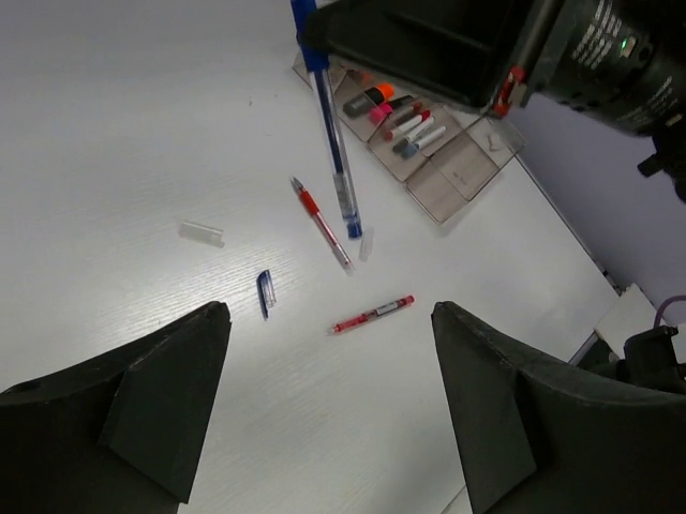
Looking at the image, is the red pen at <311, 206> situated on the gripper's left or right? Pretty sure it's left.
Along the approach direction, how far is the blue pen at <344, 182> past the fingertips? 7.9 cm.
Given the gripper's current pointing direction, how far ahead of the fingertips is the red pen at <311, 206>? Close to 27.6 cm.
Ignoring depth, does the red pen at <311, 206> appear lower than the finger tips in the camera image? No.
